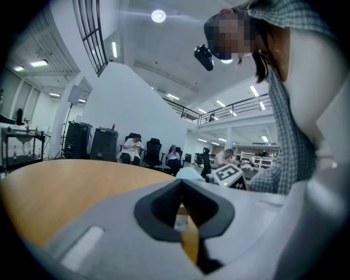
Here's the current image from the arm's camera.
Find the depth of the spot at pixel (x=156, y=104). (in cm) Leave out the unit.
267
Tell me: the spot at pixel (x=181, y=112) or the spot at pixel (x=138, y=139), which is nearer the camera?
spot at pixel (x=138, y=139)
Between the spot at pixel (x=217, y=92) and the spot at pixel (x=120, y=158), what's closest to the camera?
spot at pixel (x=120, y=158)
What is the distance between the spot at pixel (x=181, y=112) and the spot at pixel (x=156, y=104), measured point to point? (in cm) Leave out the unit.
253
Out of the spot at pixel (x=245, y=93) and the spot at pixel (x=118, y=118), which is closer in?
spot at pixel (x=118, y=118)
